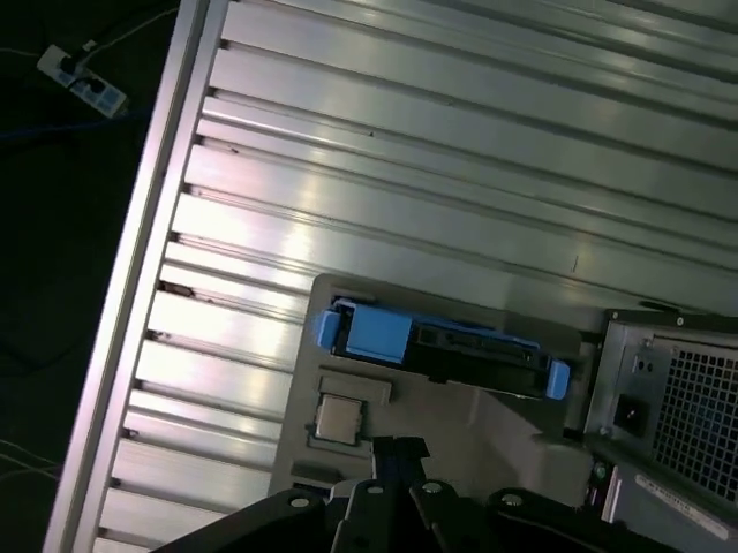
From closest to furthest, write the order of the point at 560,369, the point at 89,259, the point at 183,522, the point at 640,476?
the point at 560,369 → the point at 640,476 → the point at 183,522 → the point at 89,259

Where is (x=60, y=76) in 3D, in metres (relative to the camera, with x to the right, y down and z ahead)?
(-0.781, -0.525, 1.155)

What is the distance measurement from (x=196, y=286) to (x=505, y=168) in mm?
267

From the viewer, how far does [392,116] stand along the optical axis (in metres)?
0.370

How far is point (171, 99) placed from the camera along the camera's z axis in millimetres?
361

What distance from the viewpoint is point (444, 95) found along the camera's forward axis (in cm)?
37.2

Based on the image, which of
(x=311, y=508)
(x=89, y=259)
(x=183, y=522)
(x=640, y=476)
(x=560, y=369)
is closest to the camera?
(x=311, y=508)

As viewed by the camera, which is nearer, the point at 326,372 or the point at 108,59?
the point at 326,372

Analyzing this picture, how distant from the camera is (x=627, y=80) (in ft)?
1.232

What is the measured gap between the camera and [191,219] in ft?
1.191

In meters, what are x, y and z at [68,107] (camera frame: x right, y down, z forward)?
(-0.767, -0.449, 1.166)

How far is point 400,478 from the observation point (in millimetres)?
135

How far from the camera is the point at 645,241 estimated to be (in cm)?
37.4

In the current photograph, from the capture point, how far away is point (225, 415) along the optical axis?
1.185ft

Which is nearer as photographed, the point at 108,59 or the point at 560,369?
the point at 560,369

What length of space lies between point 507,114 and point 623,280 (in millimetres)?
166

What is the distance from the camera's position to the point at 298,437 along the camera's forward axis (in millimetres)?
352

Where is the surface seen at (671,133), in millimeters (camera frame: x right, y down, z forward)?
(254, -124, 376)

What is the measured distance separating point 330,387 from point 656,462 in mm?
225

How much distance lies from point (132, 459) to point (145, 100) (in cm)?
110.5

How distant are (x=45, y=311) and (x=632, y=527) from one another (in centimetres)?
132.4

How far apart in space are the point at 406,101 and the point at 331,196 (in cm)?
9.9
